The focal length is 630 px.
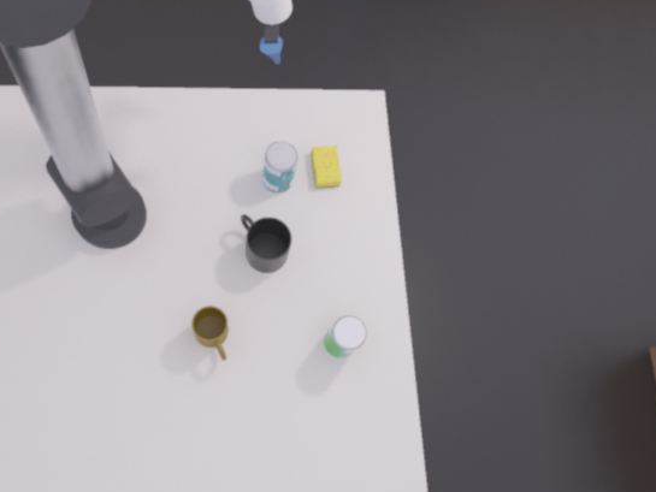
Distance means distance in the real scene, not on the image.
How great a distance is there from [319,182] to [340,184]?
0.164 feet

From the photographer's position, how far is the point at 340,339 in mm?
1158

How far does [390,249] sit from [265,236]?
26.9 centimetres

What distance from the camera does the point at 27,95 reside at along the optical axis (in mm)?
807

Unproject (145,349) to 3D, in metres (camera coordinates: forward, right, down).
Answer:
(1.224, -0.355, 0.201)

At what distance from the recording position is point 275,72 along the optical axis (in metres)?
2.52

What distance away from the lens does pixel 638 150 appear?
8.691ft

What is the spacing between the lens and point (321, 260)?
4.352 feet

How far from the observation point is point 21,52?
70.9 centimetres

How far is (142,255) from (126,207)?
153 millimetres

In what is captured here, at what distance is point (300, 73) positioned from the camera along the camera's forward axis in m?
2.53

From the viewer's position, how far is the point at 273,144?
4.118ft

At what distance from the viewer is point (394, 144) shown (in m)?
2.50

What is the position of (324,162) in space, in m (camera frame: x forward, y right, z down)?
(1.359, -0.008, -0.178)

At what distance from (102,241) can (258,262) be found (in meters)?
0.31

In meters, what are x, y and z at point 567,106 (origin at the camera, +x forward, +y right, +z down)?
(2.664, 1.012, -0.590)

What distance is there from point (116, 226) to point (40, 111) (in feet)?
1.44
